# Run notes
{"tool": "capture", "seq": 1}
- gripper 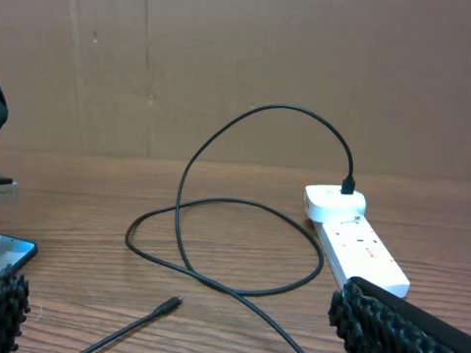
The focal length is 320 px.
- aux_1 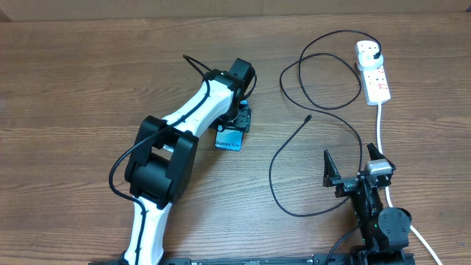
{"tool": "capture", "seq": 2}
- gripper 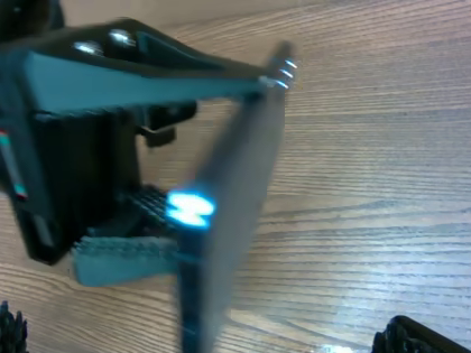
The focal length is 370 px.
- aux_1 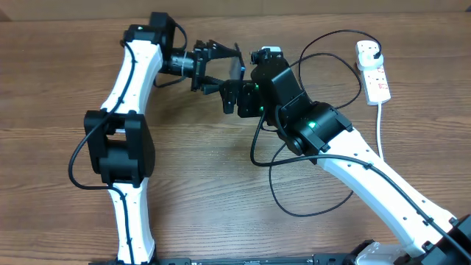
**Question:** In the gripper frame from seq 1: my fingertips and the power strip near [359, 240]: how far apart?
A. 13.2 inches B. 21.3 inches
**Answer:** A

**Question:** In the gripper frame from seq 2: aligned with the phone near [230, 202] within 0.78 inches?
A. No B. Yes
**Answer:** A

